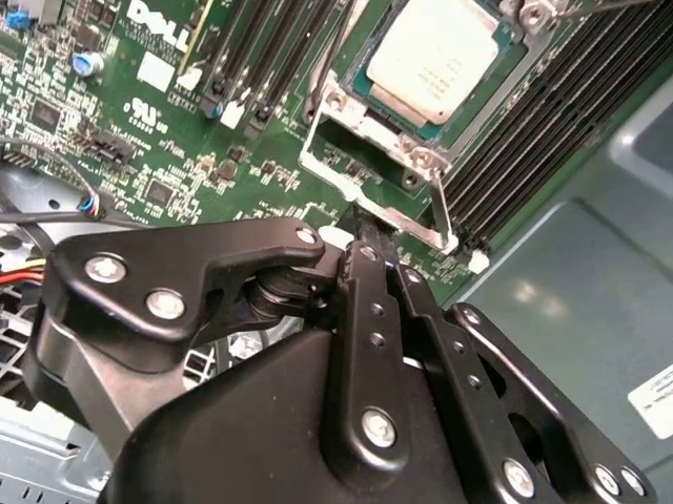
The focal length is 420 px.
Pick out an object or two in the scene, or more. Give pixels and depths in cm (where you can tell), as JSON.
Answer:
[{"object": "raised cover", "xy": [352, 189]}, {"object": "seated cpu", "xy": [436, 51], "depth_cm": 16.6}]

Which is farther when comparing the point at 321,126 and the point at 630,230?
the point at 321,126

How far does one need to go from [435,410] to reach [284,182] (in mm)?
144

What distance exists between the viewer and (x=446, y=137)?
19.1cm

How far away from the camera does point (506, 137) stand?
7.43 inches

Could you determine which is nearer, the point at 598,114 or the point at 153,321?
the point at 153,321

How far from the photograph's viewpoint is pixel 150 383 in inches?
2.63

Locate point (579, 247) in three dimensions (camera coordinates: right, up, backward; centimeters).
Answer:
(10.5, 0.1, -17.7)

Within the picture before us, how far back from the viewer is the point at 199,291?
0.076m

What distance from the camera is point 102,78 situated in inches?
7.06

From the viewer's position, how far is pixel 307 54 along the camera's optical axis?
0.173m

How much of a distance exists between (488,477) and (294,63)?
16.4 centimetres

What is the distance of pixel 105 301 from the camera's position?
6.4 cm

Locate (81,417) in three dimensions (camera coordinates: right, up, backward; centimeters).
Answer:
(-4.7, -3.1, -7.5)

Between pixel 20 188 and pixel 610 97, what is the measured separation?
0.293m

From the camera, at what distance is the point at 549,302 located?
6.97 inches

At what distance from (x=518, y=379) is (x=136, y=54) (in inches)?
7.40

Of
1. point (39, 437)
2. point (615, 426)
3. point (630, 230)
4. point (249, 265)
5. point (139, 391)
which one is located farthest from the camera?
point (39, 437)
